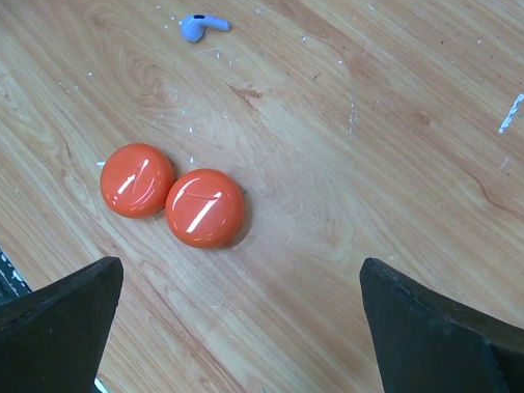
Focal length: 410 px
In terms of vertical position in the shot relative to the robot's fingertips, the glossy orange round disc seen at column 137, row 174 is further up.
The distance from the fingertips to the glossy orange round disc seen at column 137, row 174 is 134 millimeters.
